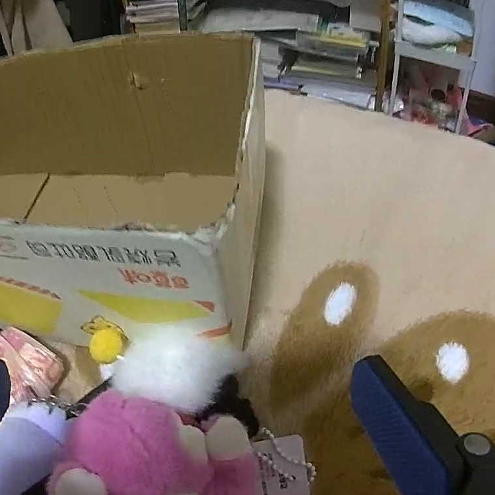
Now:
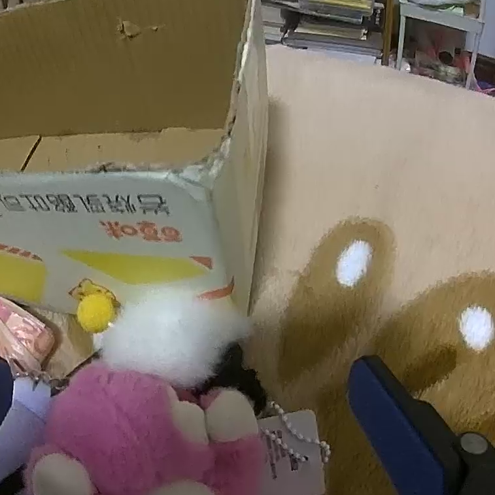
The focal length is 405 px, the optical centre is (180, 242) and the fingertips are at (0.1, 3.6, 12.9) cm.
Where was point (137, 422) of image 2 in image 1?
[148, 442]
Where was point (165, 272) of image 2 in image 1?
[172, 313]
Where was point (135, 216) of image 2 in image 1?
[150, 267]
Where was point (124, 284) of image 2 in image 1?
[133, 322]
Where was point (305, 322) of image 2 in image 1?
[294, 357]
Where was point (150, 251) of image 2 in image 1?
[160, 295]
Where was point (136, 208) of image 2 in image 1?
[152, 261]
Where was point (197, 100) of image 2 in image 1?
[200, 150]
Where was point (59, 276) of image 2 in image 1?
[73, 312]
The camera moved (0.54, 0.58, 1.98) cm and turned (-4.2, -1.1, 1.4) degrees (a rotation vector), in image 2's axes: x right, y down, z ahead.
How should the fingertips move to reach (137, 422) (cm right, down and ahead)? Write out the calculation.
Match in image 1: (148, 442)
Lens distortion: noticeable, but triangulation still works here
With the camera's turn undone = (148, 442) rotated by (4.2, 1.1, -1.4) degrees = (161, 407)
Disparity in x = 161 - 137 = 24 px
Pixels from centre = 161 - 180 = -19 px
Depth = (focal length * move right - pixels from centre * move ahead) / disparity = (405 * 0.54 - (-19) * 1.98) / 24 = (218.7 - (-37.62)) / 24 = 256.32 / 24 = 10.7 cm
Right of the camera ~ -1.2 cm
Down from the camera ~ 5.1 cm
From the fingertips = (right, down, depth) - fingertips = (-1.2, 5.1, 10.7) - (0.1, 3.6, 12.9) = (-1.3, 1.5, -2.2) cm
Between the fingers? maybe
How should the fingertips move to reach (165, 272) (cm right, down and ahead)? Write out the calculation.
Match in image 1: (172, 313)
Lens distortion: small
With the camera's turn undone = (172, 313) rotated by (4.2, 1.1, -1.4) degrees = (181, 283)
Disparity in x = 181 - 165 = 16 px
Pixels from centre = 181 - 180 = 1 px
Depth = (focal length * move right - pixels from centre * move ahead) / disparity = (405 * 0.54 - 1 * 1.98) / 16 = (218.7 - 1.98) / 16 = 216.72 / 16 = 13.5 cm
Right of the camera = (x - centre x) * depth / focal length = (165 - 180) * 13.5 / 405 = -0.5 cm
Down from the camera = (y - centre y) * depth / focal length = (272 - 242) * 13.5 / 405 = 1.0 cm
From the fingertips = (right, down, depth) - fingertips = (-0.5, 1.0, 13.5) - (0.1, 3.6, 12.9) = (-0.6, -2.6, 0.6) cm
Between the fingers? no
